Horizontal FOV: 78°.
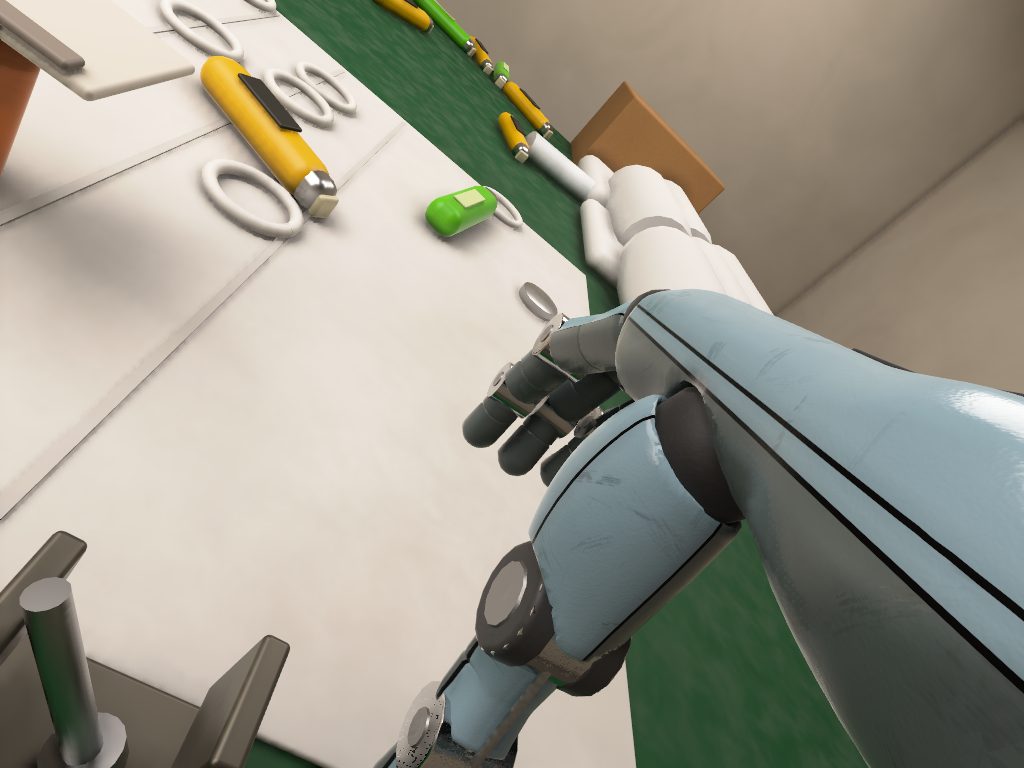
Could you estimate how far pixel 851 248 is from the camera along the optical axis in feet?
9.357

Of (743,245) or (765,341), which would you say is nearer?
(765,341)

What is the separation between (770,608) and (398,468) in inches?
23.81

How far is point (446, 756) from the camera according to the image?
0.121m

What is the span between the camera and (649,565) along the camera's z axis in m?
0.106

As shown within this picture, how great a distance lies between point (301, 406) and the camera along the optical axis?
49.5 centimetres

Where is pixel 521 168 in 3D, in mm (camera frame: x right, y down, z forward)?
(23, -529, 1543)

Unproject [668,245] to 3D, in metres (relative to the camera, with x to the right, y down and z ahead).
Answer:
(0.313, -0.277, 1.255)

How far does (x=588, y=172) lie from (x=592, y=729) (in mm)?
1601

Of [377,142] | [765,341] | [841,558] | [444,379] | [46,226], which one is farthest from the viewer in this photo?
[377,142]

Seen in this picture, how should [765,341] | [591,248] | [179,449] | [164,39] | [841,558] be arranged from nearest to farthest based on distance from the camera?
[841,558]
[765,341]
[179,449]
[164,39]
[591,248]

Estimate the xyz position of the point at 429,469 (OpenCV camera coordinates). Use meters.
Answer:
(-0.072, 0.075, 0.551)

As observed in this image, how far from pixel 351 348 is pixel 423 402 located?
0.085 meters

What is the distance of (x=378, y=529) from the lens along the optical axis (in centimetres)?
46.6

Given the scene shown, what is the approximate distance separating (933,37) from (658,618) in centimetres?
275.4

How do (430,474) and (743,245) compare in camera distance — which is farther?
(743,245)

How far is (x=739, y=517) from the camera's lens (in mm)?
106

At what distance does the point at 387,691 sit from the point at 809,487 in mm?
377

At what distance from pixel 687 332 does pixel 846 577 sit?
0.210ft

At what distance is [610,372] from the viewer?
217 mm

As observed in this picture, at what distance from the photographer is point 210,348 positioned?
0.470m

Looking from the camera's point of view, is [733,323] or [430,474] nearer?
[733,323]

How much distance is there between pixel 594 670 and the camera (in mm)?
118
